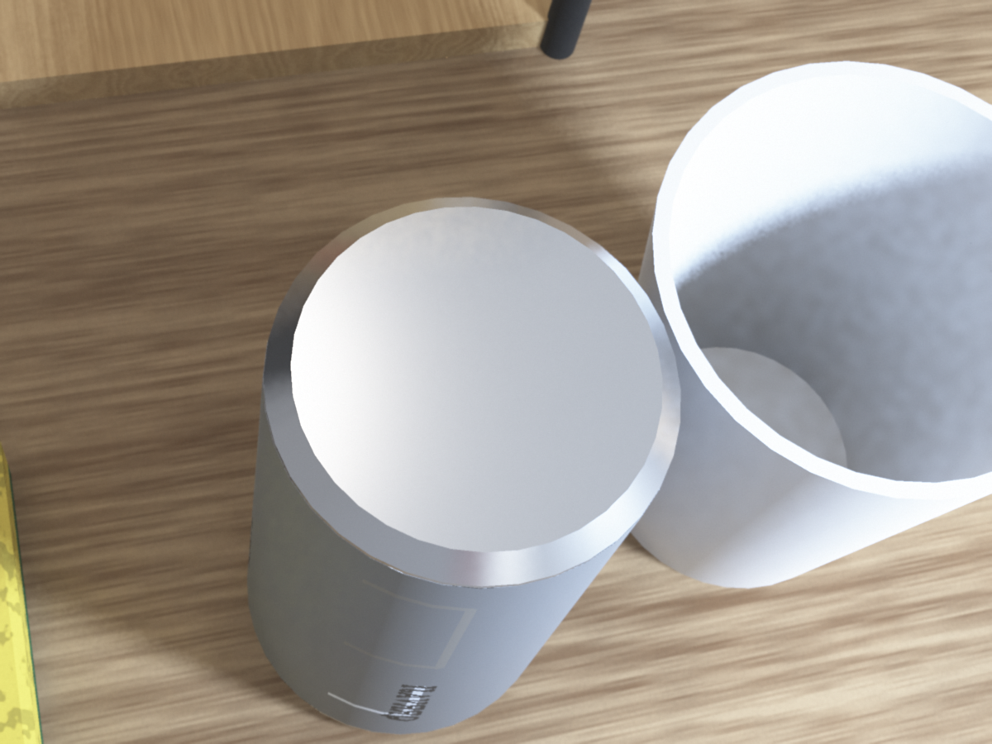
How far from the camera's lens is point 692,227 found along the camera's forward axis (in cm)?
33.5

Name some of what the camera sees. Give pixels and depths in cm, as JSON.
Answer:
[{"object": "can", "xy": [447, 455], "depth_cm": 24.6}]

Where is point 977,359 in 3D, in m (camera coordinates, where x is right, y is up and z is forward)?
(0.100, 0.003, 0.339)

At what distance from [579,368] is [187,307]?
153 mm

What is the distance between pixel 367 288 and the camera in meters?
0.255

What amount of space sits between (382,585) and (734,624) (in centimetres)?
14.2

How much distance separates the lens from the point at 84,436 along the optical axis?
0.365 meters

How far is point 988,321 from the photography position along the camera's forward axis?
13.21 inches

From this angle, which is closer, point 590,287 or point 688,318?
point 590,287

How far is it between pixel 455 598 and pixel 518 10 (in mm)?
209

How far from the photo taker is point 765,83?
0.308 m

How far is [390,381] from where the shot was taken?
249 mm

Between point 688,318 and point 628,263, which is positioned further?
point 628,263

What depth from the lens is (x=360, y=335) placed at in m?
0.252

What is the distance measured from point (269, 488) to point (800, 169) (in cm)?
13.6

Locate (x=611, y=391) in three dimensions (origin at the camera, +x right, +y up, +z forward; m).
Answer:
(0.018, -0.003, 0.255)

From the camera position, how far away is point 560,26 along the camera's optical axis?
412 mm

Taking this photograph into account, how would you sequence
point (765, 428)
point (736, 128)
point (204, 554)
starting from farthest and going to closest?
point (204, 554) > point (736, 128) > point (765, 428)
